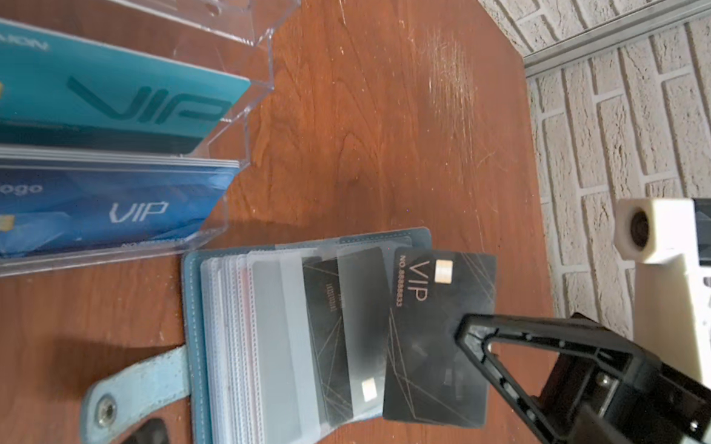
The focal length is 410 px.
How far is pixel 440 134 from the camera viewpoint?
1.443 ft

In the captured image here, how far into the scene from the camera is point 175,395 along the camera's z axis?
194mm

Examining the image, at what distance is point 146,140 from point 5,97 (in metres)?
0.05

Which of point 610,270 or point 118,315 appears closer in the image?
point 118,315

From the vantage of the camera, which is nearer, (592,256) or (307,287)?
(307,287)

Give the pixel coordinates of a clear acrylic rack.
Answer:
(242, 5)

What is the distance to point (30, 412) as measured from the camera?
0.520 feet

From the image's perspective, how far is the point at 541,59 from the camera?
2.407 feet

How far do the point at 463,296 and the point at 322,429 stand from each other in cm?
10.1

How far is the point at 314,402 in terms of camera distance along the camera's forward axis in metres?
0.22

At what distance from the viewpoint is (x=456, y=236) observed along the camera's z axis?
17.06 inches

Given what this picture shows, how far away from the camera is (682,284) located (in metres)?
0.19

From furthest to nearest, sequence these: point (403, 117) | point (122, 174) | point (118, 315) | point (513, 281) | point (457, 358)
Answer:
point (513, 281) > point (403, 117) > point (457, 358) > point (118, 315) > point (122, 174)

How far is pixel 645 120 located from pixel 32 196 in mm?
775

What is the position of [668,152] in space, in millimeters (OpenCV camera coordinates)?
(487, -102, 610)

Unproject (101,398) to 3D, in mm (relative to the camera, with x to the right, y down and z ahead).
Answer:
(-91, 59, 153)

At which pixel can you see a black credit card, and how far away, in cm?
(436, 338), 21.9 cm

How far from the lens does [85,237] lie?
0.16 metres

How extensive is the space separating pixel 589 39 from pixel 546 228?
1.041 feet
